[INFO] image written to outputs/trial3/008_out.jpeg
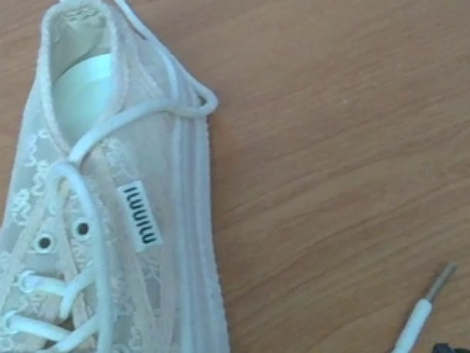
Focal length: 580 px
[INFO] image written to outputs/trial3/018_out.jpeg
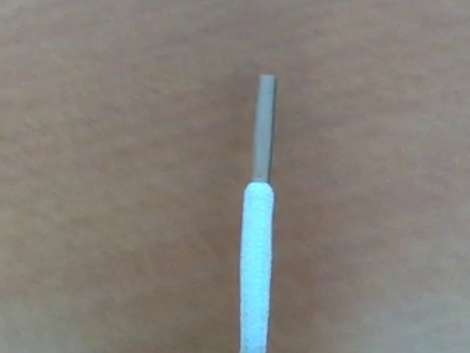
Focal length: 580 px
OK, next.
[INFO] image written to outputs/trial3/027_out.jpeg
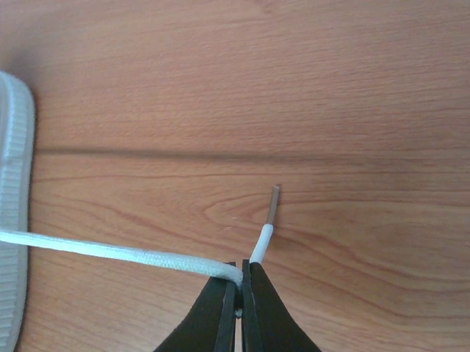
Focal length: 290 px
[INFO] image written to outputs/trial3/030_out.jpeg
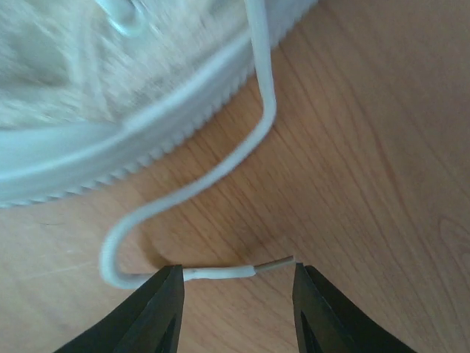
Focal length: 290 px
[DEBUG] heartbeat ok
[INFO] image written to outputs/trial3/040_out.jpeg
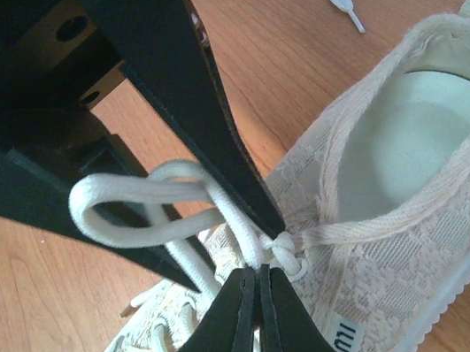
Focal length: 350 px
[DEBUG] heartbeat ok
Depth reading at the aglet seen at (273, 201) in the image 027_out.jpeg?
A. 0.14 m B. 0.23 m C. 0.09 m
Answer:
A
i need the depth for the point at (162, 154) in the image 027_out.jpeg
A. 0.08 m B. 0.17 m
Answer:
B
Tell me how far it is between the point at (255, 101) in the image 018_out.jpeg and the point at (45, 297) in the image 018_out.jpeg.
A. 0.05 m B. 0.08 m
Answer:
A
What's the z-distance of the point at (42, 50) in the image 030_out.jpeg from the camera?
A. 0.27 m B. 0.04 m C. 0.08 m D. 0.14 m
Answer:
C
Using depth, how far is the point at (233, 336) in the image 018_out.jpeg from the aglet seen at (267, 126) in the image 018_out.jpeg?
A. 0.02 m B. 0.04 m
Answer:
B
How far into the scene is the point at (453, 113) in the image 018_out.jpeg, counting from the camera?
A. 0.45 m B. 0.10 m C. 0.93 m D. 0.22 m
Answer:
B
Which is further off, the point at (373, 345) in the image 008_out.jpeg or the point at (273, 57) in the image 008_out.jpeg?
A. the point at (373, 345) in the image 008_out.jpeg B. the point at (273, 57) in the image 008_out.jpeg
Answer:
B
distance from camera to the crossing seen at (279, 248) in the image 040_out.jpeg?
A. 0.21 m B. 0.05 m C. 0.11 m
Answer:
C
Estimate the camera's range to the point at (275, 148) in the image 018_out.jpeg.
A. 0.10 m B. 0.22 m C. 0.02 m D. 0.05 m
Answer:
A
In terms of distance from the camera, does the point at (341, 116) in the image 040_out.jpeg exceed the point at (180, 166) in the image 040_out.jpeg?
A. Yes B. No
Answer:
A
